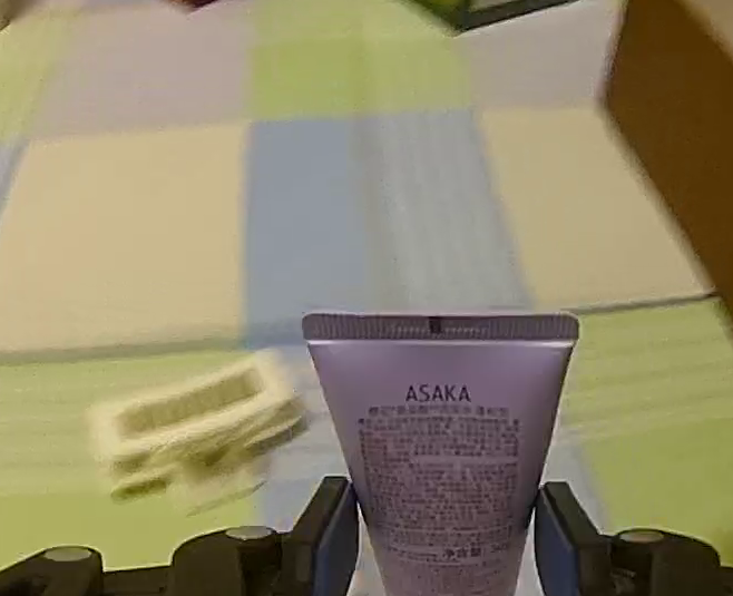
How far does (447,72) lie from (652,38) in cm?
15.4

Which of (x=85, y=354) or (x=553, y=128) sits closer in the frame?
(x=85, y=354)

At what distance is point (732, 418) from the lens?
0.37 meters

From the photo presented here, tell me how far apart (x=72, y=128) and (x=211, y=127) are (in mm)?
91

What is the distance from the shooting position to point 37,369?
37.7 centimetres

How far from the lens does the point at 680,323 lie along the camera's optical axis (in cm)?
40.9

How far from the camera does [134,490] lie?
13.29 inches

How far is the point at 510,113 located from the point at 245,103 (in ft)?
0.56

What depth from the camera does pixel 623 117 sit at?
19.64 inches

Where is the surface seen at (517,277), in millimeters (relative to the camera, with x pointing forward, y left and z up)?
(427, -78, 11)

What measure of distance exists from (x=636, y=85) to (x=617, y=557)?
42.4 centimetres

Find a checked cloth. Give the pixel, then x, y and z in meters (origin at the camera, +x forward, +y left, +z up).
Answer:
(116, 215), at (0.450, 0.140, 0.046)

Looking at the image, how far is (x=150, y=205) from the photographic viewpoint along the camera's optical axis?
0.45 m

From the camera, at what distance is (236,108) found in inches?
20.42

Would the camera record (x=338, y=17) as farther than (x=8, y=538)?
Yes

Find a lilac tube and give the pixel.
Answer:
(439, 471)

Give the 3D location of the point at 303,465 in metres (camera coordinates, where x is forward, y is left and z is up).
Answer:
(0.350, 0.027, -0.071)

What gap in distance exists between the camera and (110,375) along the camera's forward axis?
1.238 feet
